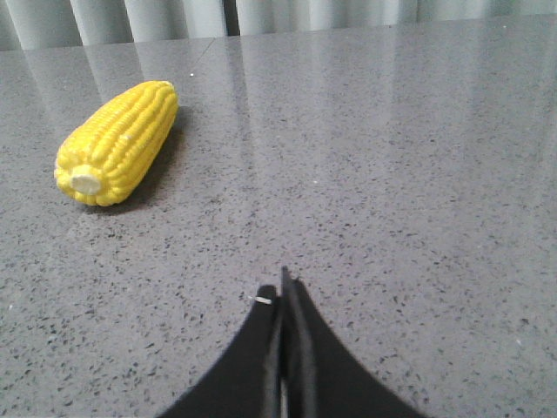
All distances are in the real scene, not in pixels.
Question: Tell me the distance between the spot at pixel (x=466, y=387) and the spot at pixel (x=283, y=216).
Answer: 13.0 cm

Question: Is the camera more than 10 cm away from the spot at pixel (x=553, y=265)?
Answer: Yes

Question: Tell me which of the spot at pixel (x=466, y=387) and the spot at pixel (x=229, y=166) sits nearer to the lens.
Answer: The spot at pixel (x=466, y=387)

Question: Which is closest to the camera between the spot at pixel (x=283, y=216) and the spot at pixel (x=310, y=317)?
Answer: The spot at pixel (x=310, y=317)

